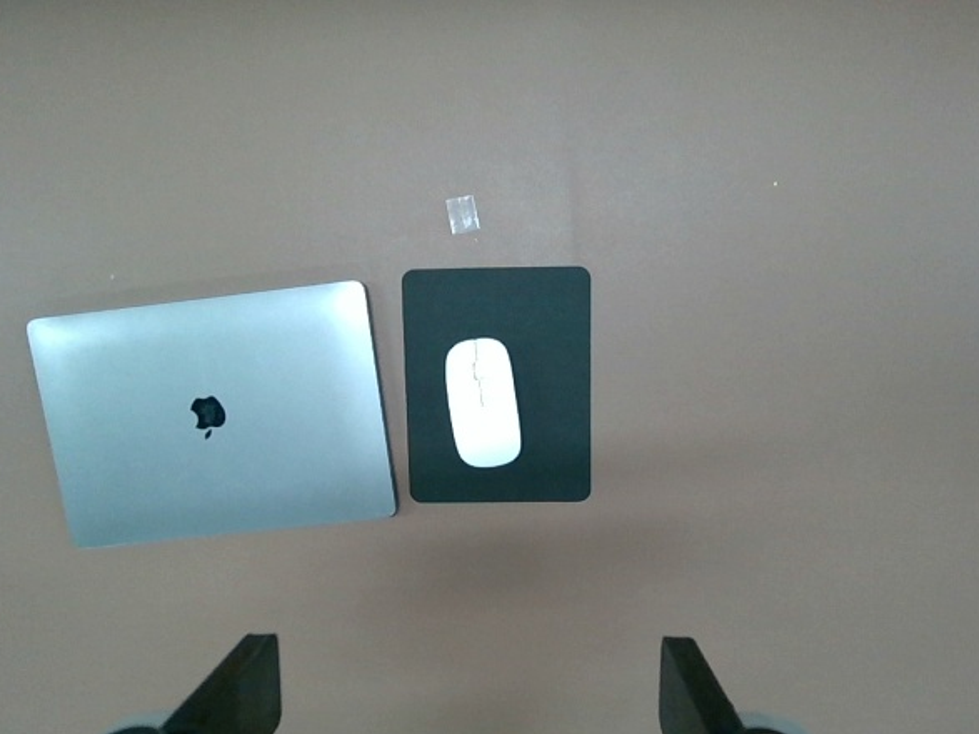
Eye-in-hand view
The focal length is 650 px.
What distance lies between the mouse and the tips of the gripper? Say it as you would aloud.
Forty centimetres
